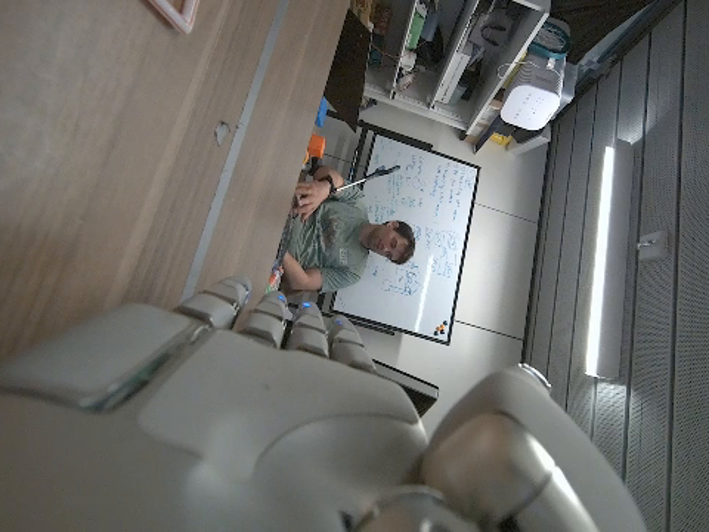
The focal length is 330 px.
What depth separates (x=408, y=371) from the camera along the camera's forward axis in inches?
91.21

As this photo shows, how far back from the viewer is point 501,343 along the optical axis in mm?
2364

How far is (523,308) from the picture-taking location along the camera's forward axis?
241.9 cm

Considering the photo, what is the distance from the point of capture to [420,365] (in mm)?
2325

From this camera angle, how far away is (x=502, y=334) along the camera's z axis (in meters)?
2.377

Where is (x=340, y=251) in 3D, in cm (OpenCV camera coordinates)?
(-6.4, -6.4, 167.4)

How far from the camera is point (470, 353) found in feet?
7.700

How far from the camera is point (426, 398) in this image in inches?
26.42

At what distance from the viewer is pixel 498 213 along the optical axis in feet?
8.365

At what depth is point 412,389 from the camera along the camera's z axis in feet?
2.173

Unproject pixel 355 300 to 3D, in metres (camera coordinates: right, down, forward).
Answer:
(0.013, 0.208, 2.099)
